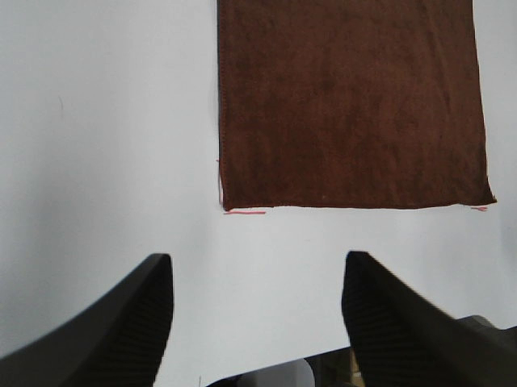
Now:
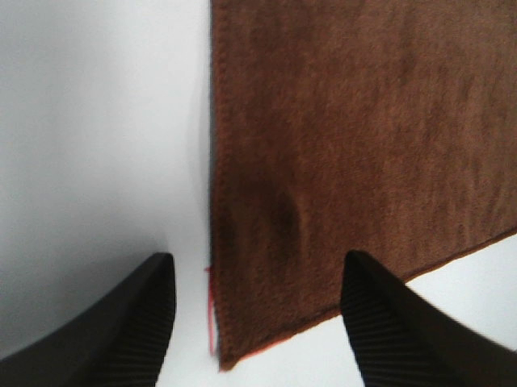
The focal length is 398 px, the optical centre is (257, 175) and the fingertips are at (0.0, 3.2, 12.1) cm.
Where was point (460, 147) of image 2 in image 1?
[377, 136]
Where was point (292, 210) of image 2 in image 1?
[261, 143]
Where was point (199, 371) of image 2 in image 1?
[213, 209]
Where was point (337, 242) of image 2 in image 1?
[289, 168]
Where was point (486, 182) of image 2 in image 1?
[407, 163]
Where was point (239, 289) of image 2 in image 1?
[233, 173]
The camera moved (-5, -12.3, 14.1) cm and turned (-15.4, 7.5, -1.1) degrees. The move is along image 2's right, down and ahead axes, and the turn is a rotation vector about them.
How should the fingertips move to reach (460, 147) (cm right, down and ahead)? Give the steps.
In image 1: (377, 136)
Lens distortion: small
Without the rotation = (377, 136) rotated by (15.4, -7.5, 1.1) degrees = (329, 27)
Disparity in x = 329 - 460 = -131 px
Pixels from centre = 329 - 257 = 72 px
Depth = (focal length · move right - pixels from centre · move ahead) / disparity = (398 · (-5) - 72 · 14.1) / (-131) = (-1990 - 1015.2) / (-131) = -3005.2 / (-131) = 22.9 cm
Right of the camera = (x - centre x) · depth / focal length = (460 - 257) · 22.9 / 398 = 11.7 cm
Down from the camera = (y - centre y) · depth / focal length = (147 - 175) · 22.9 / 398 = -1.6 cm
From the fingertips = (right, down, depth) - fingertips = (11.7, -1.6, 22.9) - (0.0, 3.2, 12.1) = (11.7, -4.8, 10.8) cm
Would closing now pinch that exact spot? no
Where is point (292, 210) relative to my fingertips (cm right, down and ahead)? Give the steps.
In image 1: (261, 143)
Lens distortion: small
Without the rotation = (261, 143) rotated by (15.4, -7.5, 1.1) degrees = (209, 29)
Disparity in y = 29 - 210 = -181 px
Pixels from centre = 29 - 175 = -146 px
Depth = (focal length · move down - pixels from centre · move ahead) / disparity = (398 · (-12.3) - (-146) · 14.1) / (-181) = (-4895.4 - (-2058.6)) / (-181) = -2836.8 / (-181) = 15.7 cm
Right of the camera = (x - centre x) · depth / focal length = (292 - 257) · 15.7 / 398 = 1.4 cm
Down from the camera = (y - centre y) · depth / focal length = (210 - 175) · 15.7 / 398 = 1.4 cm
From the fingertips = (right, down, depth) - fingertips = (1.4, 1.4, 15.7) - (0.0, 3.2, 12.1) = (1.4, -1.8, 3.6) cm
Would closing now pinch that exact spot? no
